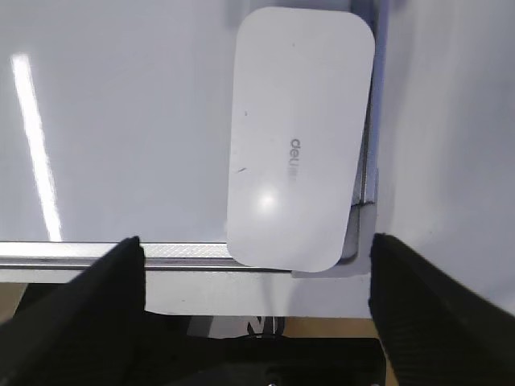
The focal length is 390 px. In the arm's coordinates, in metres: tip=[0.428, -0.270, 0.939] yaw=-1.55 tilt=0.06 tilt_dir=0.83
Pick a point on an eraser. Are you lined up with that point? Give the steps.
Eraser: at (297, 141)
Spot straight below the gripper: (260, 167)
Gap right in the picture: about 0.018 m
Gap up in the picture: about 0.013 m
Picture right, in the arm's axes = (cos(yaw), sin(yaw)) = (cos(-1.55), sin(-1.55)) = (0.021, -1.000)
Picture up, in the arm's axes = (-sin(yaw), cos(yaw)) = (1.000, 0.021)
Move = gap right * picture right + gap up * picture up = 0.018 * (0.021, -1.000) + 0.013 * (1.000, 0.021) = (0.013, -0.018) m
Goal = tip + move = (0.428, -0.270) + (0.013, -0.018) = (0.441, -0.288) m
Distance to move = sqrt(0.013^2 + (-0.018)^2) = 0.022 m
Lined up (within 0.02 m)? 0.022 >= 0.02, so no
